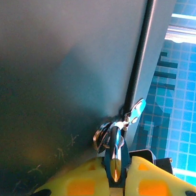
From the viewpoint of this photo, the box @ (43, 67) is two inches away.
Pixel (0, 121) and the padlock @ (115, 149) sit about two inches from each other.
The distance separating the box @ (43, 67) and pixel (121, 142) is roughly two inches.
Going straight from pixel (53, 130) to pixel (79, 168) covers one inch.
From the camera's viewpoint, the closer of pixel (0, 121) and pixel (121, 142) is pixel (0, 121).
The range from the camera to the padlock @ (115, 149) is three inches.
